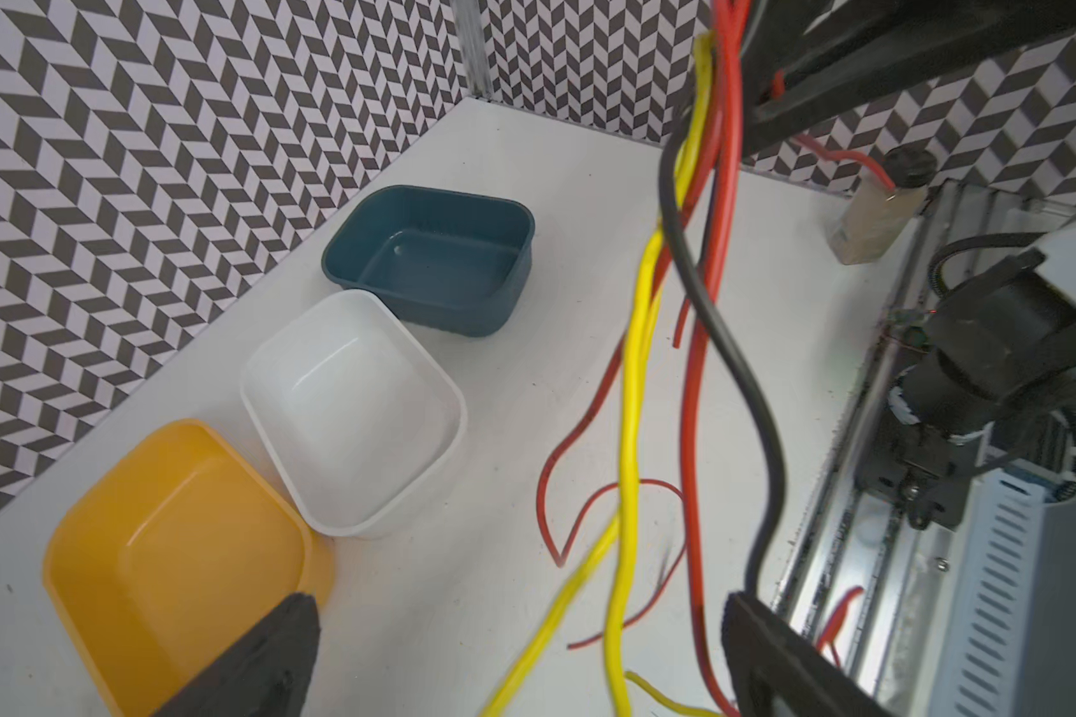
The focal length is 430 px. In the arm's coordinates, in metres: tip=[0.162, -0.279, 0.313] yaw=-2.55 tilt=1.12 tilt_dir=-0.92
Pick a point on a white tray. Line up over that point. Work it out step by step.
White tray: at (348, 402)
Going straight down, the gripper lands at: (557, 687)
Error right in the picture ≈ -0.212 m
Error up in the picture ≈ 0.249 m
Picture right, in the arm's axes = (cos(yaw), sin(yaw)) = (cos(-2.55), sin(-2.55)) = (-0.830, -0.558)
Picture up, in the arm's axes = (-sin(yaw), cos(yaw)) = (0.558, -0.830)
Move = error right × picture right + error up × picture up = -0.212 × (-0.830, -0.558) + 0.249 × (0.558, -0.830) = (0.315, -0.088) m
New position = tip + move = (0.162, -0.279) + (0.315, -0.088) = (0.477, -0.367) m
Length of the move = √(0.315² + (-0.088)²) = 0.327 m
Already lined up (within 0.02 m)? 0.327 ≥ 0.02, so no
